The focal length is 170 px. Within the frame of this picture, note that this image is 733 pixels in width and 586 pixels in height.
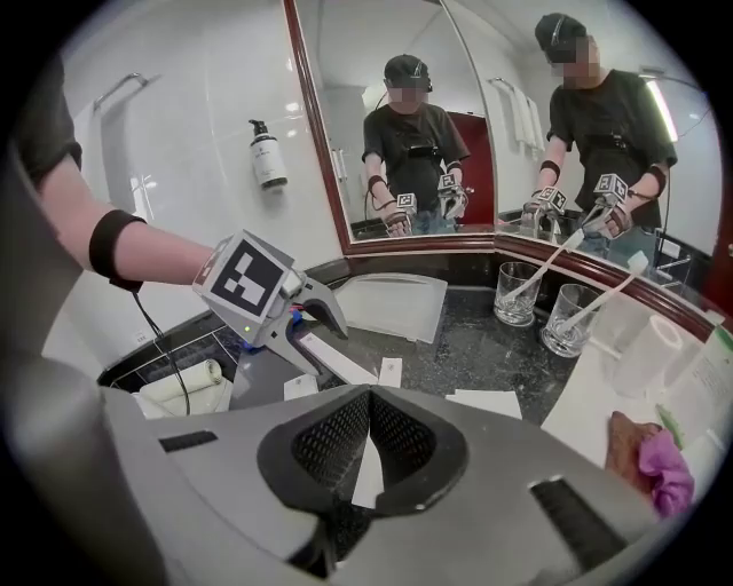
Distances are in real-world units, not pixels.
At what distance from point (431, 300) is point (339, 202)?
0.333 metres

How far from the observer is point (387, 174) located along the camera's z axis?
13.33 inches

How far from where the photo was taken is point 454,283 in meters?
0.409

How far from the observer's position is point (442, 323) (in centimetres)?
31.7

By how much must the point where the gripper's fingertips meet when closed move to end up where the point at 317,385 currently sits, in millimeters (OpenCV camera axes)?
(-75, 90, 148)

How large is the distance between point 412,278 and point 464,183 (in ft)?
0.766

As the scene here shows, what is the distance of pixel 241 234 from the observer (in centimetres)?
12.1

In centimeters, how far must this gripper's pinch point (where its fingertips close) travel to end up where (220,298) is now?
12.3

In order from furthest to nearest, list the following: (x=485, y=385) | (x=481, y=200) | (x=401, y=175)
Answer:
(x=401, y=175) → (x=481, y=200) → (x=485, y=385)

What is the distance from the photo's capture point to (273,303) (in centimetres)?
17.3

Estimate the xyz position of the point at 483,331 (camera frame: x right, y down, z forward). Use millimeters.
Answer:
(206, 63, 273)

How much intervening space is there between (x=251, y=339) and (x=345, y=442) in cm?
12.3

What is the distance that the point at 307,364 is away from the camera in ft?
0.700

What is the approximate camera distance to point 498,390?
0.587 ft

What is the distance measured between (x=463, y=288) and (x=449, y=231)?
0.144m

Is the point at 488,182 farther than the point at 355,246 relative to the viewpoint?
No

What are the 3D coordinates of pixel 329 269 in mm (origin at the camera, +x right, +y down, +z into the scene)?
(-116, -79, 493)

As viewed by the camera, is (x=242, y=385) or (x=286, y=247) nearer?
(x=242, y=385)

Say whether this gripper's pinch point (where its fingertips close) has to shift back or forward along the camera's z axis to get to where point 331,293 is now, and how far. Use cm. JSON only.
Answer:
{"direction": "forward", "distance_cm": 14.3}

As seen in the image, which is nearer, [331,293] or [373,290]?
[331,293]

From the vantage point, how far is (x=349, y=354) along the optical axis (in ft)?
0.988

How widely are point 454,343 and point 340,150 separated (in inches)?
19.24

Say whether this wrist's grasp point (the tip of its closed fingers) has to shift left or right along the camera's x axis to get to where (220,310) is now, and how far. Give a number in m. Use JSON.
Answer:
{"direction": "left", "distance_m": 0.113}

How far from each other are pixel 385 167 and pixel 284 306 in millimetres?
358

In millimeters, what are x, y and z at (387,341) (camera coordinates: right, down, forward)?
(35, 83, 308)

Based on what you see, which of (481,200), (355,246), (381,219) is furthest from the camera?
(355,246)

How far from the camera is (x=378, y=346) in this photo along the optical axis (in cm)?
30.4
